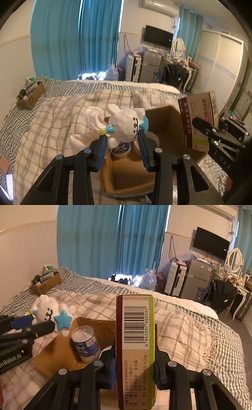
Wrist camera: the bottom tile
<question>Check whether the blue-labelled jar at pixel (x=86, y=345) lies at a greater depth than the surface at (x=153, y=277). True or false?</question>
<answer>False</answer>
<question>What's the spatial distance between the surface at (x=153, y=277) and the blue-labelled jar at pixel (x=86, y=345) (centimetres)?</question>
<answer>173.4 centimetres</answer>
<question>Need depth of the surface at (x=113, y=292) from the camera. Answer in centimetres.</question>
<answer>66.5 centimetres</answer>
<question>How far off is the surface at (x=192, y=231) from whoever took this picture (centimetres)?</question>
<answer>162.0 centimetres</answer>
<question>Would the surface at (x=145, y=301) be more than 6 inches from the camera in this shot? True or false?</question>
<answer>False</answer>
